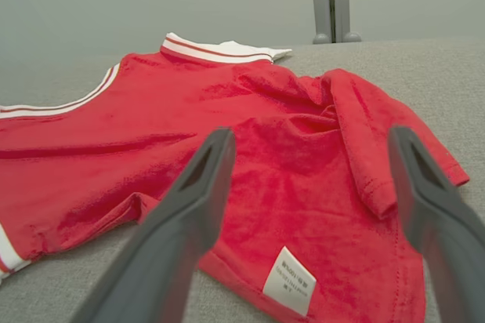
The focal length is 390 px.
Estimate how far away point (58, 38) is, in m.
0.98
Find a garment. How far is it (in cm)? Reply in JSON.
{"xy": [66, 172], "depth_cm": 31.8}
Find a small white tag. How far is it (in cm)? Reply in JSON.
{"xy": [288, 286], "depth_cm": 19.4}
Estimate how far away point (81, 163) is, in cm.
32.6
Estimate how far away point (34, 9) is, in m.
0.94
